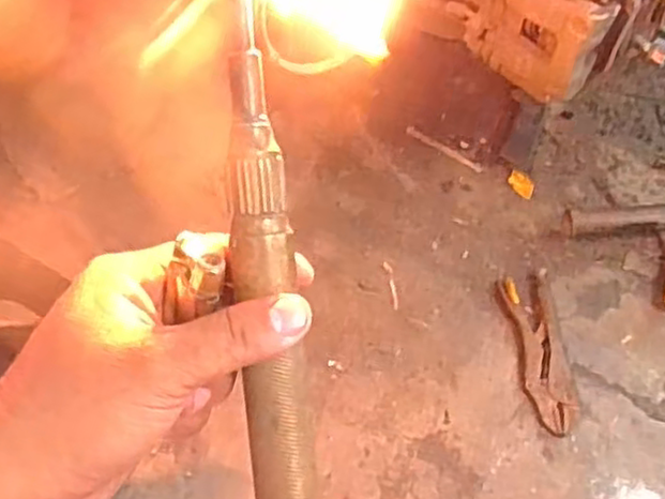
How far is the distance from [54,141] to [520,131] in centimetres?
64.2

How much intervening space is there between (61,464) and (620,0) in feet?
1.982

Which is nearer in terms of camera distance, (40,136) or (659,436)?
(659,436)

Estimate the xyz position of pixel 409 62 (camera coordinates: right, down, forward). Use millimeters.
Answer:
(112, -272, 1102)

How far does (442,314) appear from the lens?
93.6cm

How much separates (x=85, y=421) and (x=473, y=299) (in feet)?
2.362

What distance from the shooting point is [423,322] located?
0.928 metres

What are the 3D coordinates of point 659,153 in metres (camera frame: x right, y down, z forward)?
(0.460, -0.135, 1.054)

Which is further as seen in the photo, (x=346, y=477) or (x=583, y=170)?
(x=583, y=170)

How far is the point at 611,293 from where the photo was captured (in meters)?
0.968

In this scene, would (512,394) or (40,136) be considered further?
(40,136)

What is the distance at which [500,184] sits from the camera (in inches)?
41.02

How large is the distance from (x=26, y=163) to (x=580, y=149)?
755mm

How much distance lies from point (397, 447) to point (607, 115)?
0.577 metres

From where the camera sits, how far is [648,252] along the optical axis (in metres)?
0.993

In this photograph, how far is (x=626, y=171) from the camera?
3.434 feet

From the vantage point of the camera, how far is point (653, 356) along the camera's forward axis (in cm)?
92.9

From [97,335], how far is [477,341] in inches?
26.88

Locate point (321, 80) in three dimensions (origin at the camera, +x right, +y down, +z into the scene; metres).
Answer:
(-0.015, -0.242, 1.092)

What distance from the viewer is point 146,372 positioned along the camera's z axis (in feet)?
0.932

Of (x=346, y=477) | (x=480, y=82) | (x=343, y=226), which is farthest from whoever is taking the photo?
(x=480, y=82)

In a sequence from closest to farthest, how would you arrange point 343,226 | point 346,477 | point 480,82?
1. point 346,477
2. point 343,226
3. point 480,82

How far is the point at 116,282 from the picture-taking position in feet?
1.020
